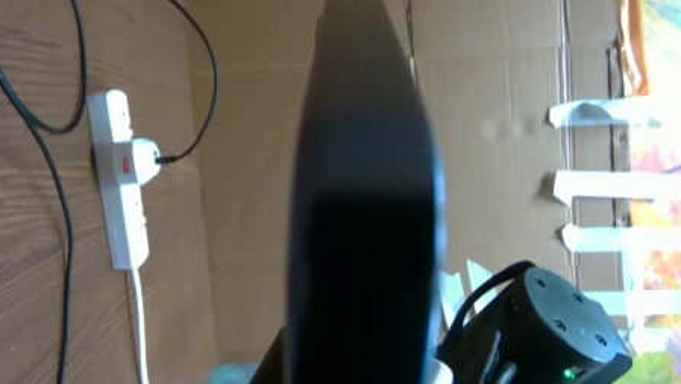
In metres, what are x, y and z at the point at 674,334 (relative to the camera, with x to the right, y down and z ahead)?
(0.698, 0.298, 1.065)

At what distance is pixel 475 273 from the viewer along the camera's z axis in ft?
3.372

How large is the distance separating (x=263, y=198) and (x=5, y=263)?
62.7cm

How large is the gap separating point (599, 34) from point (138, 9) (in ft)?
2.787

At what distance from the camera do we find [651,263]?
1.042m

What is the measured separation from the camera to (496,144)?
994 millimetres

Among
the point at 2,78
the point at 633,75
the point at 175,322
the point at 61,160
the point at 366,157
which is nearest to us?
the point at 366,157

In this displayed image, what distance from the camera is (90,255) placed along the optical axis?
0.507m

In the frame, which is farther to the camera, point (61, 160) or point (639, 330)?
point (639, 330)

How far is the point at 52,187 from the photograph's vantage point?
0.443 meters

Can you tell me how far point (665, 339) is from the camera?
106.5cm

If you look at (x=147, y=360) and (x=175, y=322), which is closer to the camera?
(x=147, y=360)

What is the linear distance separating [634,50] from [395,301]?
1124 millimetres

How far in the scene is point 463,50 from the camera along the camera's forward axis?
0.967 metres

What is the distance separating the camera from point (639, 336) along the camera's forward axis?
1060 mm

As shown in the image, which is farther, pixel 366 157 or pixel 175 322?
pixel 175 322

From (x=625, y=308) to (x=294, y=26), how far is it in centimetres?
89.1

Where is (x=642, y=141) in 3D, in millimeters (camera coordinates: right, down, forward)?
(604, -101, 1006)

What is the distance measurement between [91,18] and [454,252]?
0.772m

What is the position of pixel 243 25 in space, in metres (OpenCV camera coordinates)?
(-0.191, -0.327, 0.948)

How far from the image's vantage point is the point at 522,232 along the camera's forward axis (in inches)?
40.18

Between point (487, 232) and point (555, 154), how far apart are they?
0.208 m

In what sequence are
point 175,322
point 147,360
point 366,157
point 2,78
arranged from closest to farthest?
point 366,157 < point 2,78 < point 147,360 < point 175,322
